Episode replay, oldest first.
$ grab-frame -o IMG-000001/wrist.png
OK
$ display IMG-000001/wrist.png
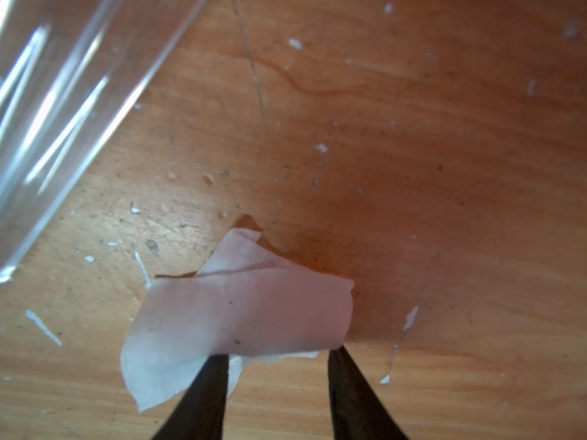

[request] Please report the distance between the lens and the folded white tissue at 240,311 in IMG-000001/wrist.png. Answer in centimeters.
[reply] Maybe 8.5 cm.
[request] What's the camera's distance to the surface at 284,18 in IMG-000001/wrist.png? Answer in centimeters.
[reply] 6.4 cm from the camera.
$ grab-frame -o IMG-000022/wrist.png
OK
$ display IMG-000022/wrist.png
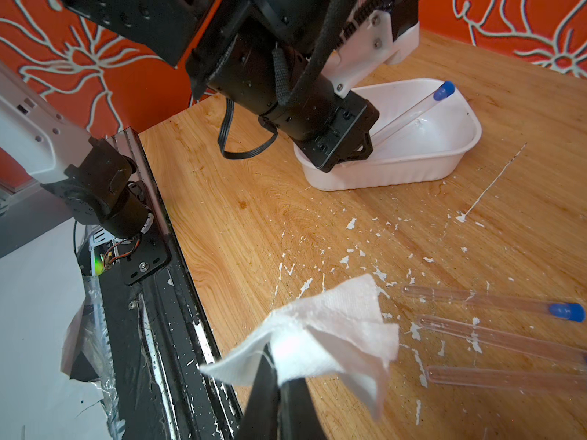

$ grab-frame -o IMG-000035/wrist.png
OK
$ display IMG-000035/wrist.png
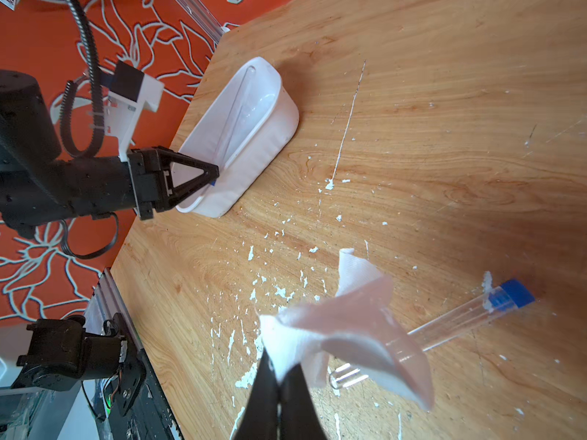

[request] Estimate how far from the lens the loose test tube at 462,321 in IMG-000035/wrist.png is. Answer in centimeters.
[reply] Depth: 19.3 cm.
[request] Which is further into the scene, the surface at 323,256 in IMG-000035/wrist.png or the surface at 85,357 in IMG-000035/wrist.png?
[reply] The surface at 85,357 in IMG-000035/wrist.png is the farther one.
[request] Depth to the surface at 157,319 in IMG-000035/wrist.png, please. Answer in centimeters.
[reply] I'd estimate 43.0 cm.
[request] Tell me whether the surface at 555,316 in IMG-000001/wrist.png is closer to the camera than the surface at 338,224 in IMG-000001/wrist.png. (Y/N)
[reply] N.
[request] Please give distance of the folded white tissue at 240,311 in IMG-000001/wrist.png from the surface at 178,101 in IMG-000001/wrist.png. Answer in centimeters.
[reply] I get 6.5 cm.
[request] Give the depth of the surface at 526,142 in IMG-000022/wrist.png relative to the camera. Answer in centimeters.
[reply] It's about 39.4 cm away.
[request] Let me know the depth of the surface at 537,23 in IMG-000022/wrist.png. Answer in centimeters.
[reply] I'd say 47.9 cm.
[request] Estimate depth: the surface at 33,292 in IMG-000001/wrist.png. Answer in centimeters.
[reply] The depth is 8.9 cm.
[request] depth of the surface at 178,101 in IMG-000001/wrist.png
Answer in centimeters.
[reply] The depth is 6.9 cm.
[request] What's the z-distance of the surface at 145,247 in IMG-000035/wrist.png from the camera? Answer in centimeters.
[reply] 55.6 cm from the camera.
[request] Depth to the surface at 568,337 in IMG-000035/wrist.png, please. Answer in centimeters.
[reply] I'd estimate 16.3 cm.
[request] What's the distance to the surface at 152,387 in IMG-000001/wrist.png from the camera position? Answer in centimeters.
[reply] Around 10.0 cm.
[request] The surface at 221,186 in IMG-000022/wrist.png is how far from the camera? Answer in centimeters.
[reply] Close to 43.7 cm.
